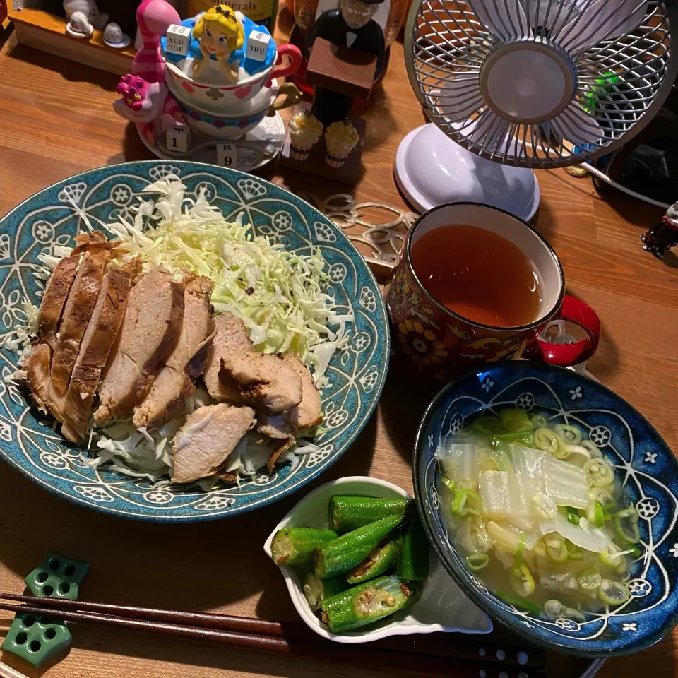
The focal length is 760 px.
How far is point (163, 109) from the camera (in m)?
0.525
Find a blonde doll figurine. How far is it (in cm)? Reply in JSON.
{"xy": [219, 41], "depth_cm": 47.9}
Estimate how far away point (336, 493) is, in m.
0.416
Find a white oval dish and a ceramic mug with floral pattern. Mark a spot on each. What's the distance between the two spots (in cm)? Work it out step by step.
White oval dish: pixel (407, 621), depth ≈ 39.4 cm
Ceramic mug with floral pattern: pixel (467, 336), depth ≈ 42.8 cm
Difference across the image ≈ 15.2 cm
Depth difference = 42.8 − 39.4 = 3.4 cm
Total distance = √(difference across the image² + depth difference²) = √(15.2² + 3.4²) = 15.6 cm
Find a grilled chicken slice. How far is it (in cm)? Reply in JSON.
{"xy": [95, 351], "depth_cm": 41.8}
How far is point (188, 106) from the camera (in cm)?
51.8
